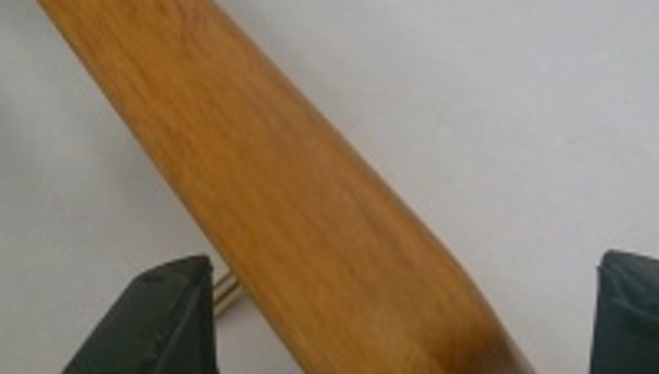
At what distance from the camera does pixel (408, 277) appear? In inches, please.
The estimated depth of pixel (408, 277) from the camera is 2.9 in.

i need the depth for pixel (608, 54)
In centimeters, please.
Pixel (608, 54) sits 26.8 cm from the camera.

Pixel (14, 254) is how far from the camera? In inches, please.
Looking through the camera, pixel (14, 254) is about 8.6 in away.

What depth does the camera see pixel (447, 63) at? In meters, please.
Relative to the camera, pixel (447, 63) sits at a depth of 0.267 m.

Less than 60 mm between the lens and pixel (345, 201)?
no

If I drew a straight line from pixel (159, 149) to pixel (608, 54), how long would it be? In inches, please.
The distance from pixel (159, 149) to pixel (608, 54) is 8.9 in.

